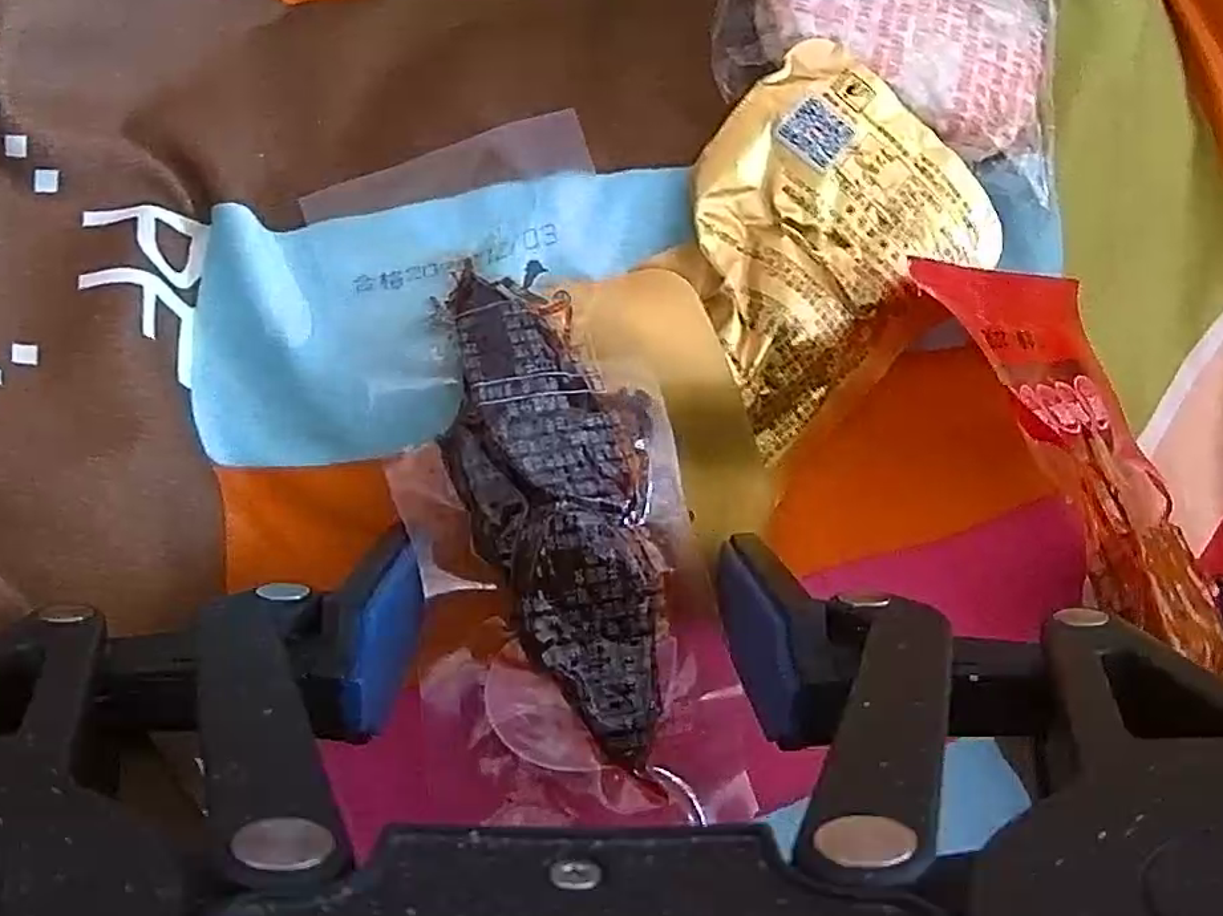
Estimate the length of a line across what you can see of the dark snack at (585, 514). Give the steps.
Actual size ≈ 2.7 cm
Edges: (470, 522), (649, 510)
Size in pixels = sqrt((649 - 470)^2 + (522 - 510)^2) = 179 px
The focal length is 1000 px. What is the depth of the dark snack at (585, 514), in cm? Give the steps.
Distance = focal length * actual size / size in pixels = 1000 * 2.7 / 179 = 15.1 cm
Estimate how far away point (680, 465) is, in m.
0.16
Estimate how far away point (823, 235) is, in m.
0.18
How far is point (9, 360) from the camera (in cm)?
13.9
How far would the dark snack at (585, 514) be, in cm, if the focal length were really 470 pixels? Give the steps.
Distance = focal length * actual size / size in pixels = 470 * 2.7 / 179 = 7.1 cm
